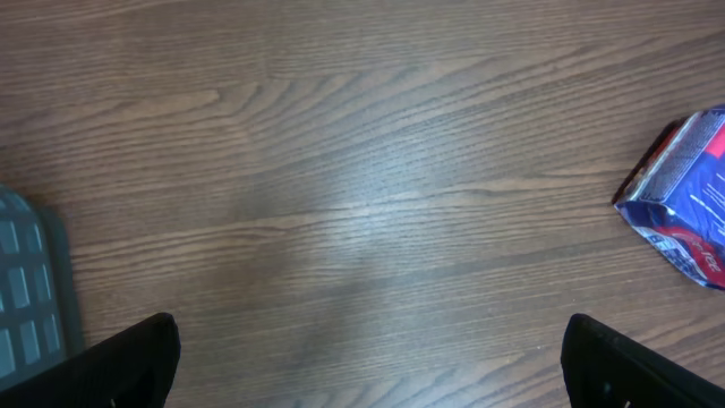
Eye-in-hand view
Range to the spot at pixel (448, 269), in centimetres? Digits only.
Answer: 34.2
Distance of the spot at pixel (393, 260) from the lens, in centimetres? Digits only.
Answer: 33.9
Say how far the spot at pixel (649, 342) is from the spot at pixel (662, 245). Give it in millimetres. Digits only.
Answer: 97
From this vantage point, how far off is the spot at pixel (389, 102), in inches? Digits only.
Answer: 13.7
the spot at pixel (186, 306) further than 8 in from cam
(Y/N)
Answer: Y
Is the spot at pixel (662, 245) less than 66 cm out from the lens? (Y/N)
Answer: Y
